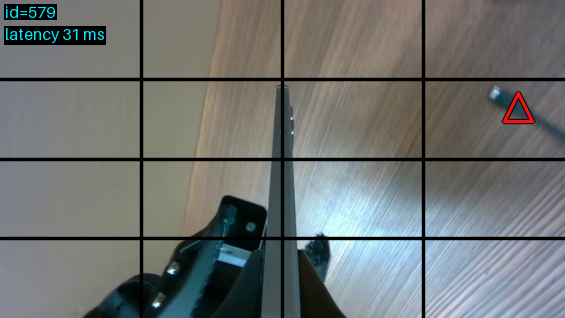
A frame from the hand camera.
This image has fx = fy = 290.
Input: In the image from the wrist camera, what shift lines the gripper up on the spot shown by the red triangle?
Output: Right by 22.9cm, then up by 0.2cm
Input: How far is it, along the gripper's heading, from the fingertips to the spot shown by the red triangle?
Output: 19.9cm
